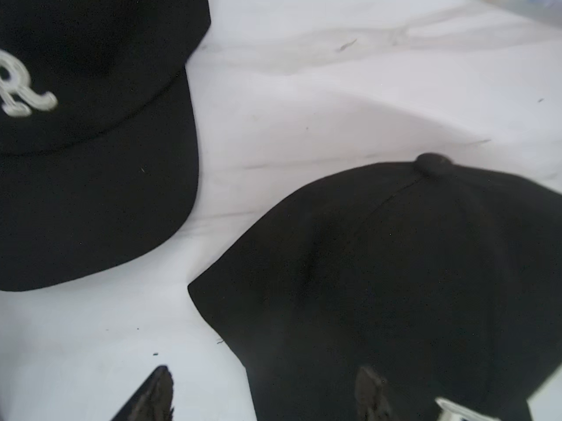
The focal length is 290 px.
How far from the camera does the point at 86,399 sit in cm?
17.2

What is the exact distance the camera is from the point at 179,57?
20.8cm

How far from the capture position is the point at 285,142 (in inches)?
8.71

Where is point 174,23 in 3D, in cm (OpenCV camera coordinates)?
(-7.2, -11.8, 19.8)

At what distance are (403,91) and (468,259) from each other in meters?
0.162

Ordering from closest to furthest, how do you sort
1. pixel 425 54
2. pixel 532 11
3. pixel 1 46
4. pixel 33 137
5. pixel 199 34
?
pixel 1 46 < pixel 33 137 < pixel 199 34 < pixel 425 54 < pixel 532 11

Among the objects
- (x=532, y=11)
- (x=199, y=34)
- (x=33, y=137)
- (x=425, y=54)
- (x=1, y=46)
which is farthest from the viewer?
(x=532, y=11)

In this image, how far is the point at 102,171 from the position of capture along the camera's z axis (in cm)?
18.1

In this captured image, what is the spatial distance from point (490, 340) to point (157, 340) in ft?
0.576

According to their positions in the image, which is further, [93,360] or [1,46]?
[93,360]

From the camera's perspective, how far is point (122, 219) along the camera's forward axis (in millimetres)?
181

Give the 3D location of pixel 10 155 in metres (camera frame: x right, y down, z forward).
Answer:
(-0.167, -0.032, 0.174)

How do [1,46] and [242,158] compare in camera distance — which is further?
[242,158]

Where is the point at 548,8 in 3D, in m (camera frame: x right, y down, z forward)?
(0.259, -0.184, 0.304)

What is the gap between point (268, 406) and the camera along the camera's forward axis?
17.4cm

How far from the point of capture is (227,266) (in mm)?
186

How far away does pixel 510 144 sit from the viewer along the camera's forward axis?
240 millimetres

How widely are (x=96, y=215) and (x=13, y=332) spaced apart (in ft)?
0.287

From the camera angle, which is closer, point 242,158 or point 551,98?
point 242,158

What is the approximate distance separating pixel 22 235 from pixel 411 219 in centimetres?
22.2

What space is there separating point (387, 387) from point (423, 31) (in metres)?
0.272

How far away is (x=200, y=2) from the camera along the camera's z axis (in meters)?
0.215

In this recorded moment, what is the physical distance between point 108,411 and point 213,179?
0.151 metres
